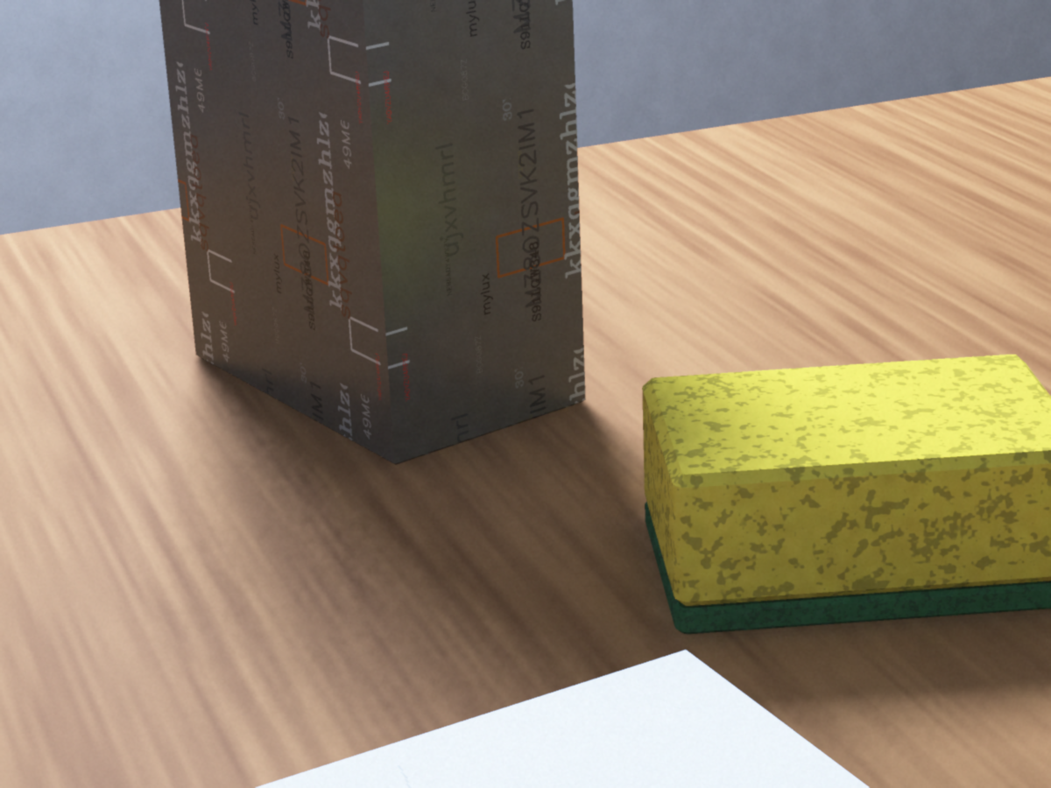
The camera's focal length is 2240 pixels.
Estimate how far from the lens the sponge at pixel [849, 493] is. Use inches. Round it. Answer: 18
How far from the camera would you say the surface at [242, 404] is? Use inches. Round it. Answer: 23
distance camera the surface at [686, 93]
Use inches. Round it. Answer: 154
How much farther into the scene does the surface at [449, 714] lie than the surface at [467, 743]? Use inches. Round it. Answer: 3
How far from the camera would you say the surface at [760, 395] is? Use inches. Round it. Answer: 19
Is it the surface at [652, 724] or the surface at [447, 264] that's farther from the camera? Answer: surface at [447, 264]
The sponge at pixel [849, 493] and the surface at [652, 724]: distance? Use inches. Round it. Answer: 4
